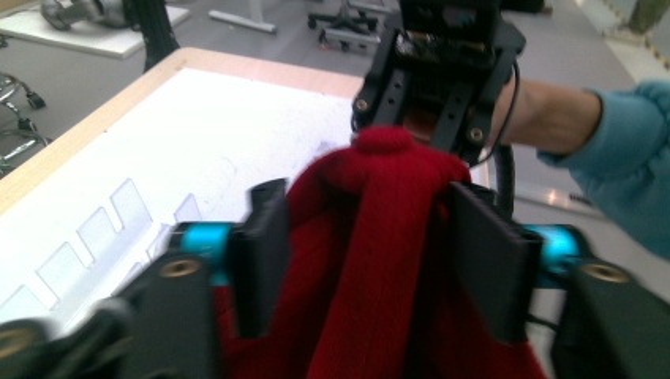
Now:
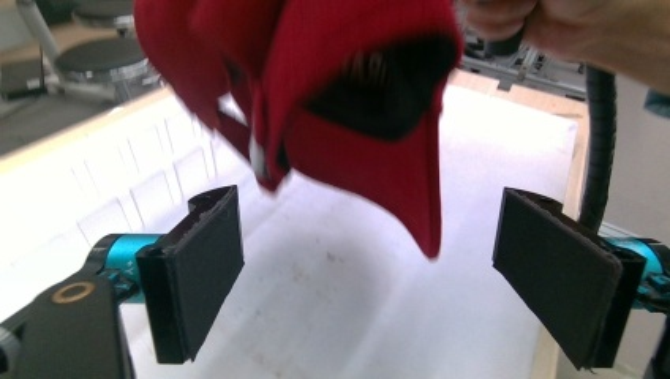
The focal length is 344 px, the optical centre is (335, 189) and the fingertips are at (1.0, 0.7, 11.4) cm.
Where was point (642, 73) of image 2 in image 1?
[535, 143]
